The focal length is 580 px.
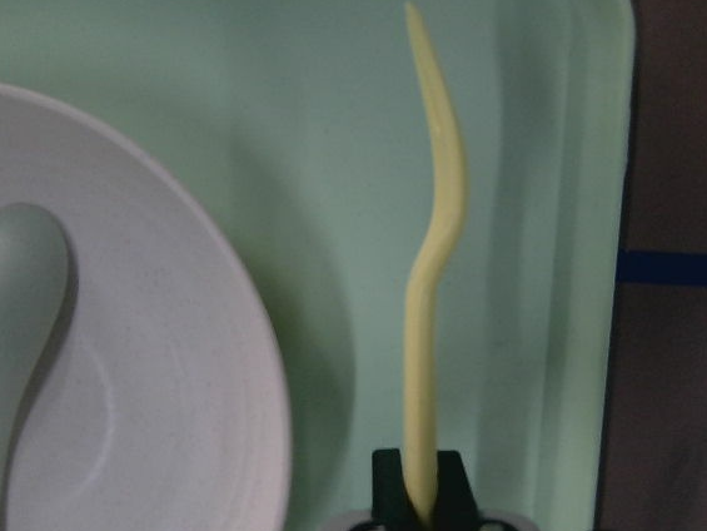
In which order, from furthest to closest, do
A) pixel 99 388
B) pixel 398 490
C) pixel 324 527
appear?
pixel 99 388 > pixel 324 527 > pixel 398 490

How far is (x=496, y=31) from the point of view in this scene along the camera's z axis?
174 mm

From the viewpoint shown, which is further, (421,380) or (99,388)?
(99,388)

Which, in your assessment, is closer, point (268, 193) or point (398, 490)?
point (398, 490)

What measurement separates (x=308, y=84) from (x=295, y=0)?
25mm

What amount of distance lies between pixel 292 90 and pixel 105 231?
0.072 meters

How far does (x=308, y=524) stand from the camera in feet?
0.609

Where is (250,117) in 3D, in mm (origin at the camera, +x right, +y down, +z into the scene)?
(-32, -46, 182)

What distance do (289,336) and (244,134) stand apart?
0.212 ft

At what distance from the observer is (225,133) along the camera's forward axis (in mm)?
183

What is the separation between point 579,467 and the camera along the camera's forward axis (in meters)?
0.172

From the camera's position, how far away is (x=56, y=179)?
177 millimetres

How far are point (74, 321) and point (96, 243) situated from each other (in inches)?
1.03

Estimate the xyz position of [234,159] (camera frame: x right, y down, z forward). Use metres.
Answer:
(-0.037, -0.033, 0.183)

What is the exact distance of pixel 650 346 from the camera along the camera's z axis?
174 mm

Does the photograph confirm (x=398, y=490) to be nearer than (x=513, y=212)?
Yes

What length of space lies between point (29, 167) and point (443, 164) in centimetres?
12.3

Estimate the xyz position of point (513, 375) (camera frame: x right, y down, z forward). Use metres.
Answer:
(0.050, 0.034, 0.178)

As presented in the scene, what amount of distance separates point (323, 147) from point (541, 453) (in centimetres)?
11.7

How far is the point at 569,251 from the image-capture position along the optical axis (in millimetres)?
174

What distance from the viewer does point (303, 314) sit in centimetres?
18.3

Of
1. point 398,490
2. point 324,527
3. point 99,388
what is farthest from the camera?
point 99,388

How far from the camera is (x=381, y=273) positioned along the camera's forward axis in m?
0.181
